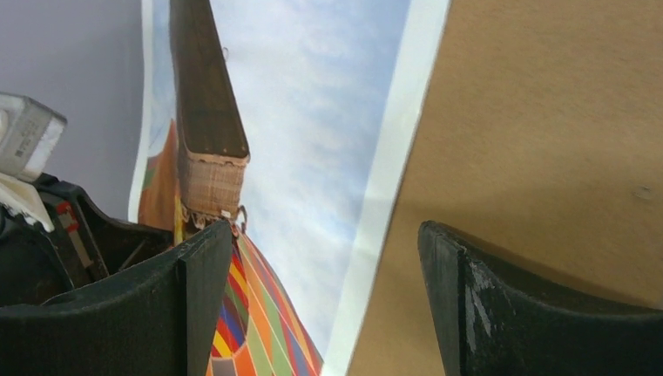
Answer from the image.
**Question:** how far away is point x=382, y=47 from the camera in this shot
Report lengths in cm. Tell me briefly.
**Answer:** The range from the camera to point x=382, y=47 is 15 cm.

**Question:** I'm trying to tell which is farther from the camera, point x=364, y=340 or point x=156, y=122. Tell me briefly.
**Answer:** Depth comparison of point x=364, y=340 and point x=156, y=122: the farther is point x=156, y=122.

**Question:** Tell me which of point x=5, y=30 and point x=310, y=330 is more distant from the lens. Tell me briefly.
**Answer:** Measured from the camera, the farther of point x=5, y=30 and point x=310, y=330 is point x=5, y=30.

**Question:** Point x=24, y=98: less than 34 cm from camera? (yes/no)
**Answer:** yes

